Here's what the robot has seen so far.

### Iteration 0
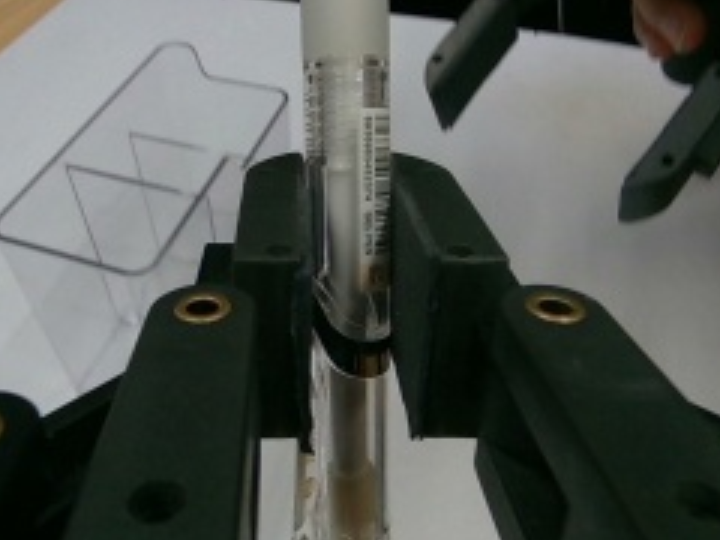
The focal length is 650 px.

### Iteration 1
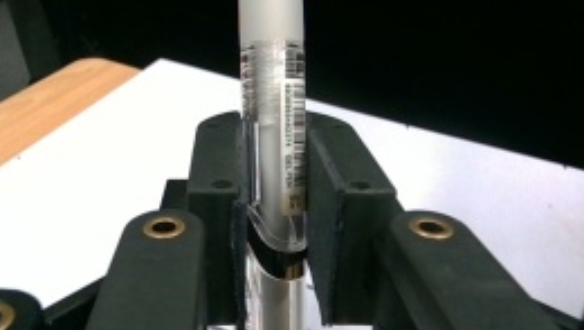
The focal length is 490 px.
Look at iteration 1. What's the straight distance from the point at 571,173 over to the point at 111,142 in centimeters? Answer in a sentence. It comes to 36.8 centimeters.
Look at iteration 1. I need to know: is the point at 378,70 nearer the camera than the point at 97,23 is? yes
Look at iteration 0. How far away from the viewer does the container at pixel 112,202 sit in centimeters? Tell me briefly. Approximately 23.8 centimeters.
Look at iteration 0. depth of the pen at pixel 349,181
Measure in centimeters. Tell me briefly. 9.9 centimeters from the camera.
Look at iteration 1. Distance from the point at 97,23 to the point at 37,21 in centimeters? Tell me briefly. 24.6 centimeters or so.
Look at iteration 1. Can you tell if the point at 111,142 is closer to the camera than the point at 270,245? no
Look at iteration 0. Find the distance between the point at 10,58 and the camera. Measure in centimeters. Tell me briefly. Looks like 46.1 centimeters.
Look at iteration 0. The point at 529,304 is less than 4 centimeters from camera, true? no
